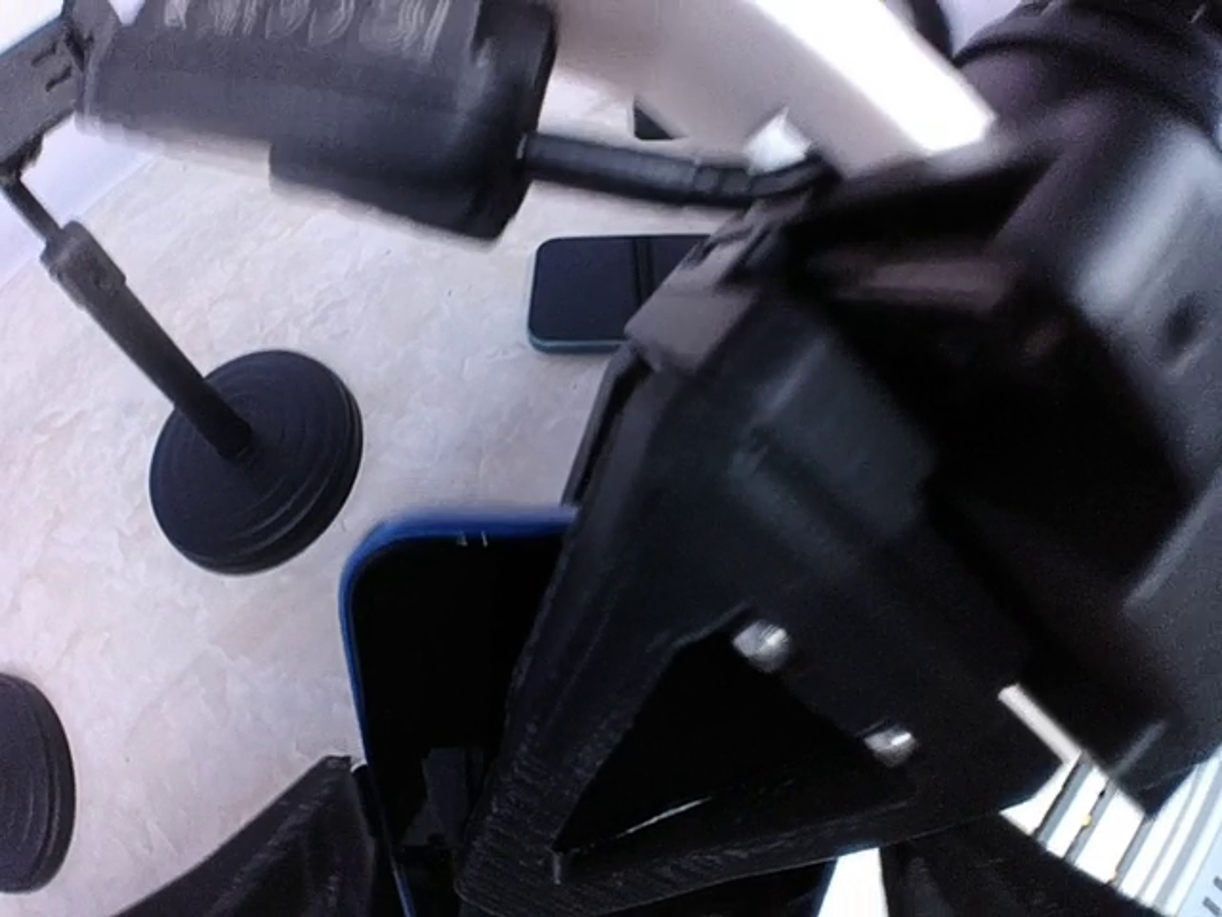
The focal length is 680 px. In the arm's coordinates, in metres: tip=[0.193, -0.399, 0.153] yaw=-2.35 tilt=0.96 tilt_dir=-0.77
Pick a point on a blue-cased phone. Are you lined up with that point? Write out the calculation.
Blue-cased phone: pixel (449, 709)
Spot straight below the gripper: (621, 793)
Error right in the image: about -0.021 m
Error up in the image: about 0.010 m
Image right, in the arm's axes = (cos(yaw), sin(yaw)) = (cos(-2.35), sin(-2.35)) = (-0.703, -0.711)
Image up, in the arm's axes = (-sin(yaw), cos(yaw)) = (0.711, -0.703)
Move = error right * image right + error up * image up = -0.021 * (-0.703, -0.711) + 0.010 * (0.711, -0.703) = (0.022, 0.008) m
Goal = tip + move = (0.193, -0.399) + (0.022, 0.008) = (0.215, -0.391) m
Length of the move = sqrt(0.022^2 + 0.008^2) = 0.023 m
Lined up (within 0.02 m)? 0.023 >= 0.02, so no
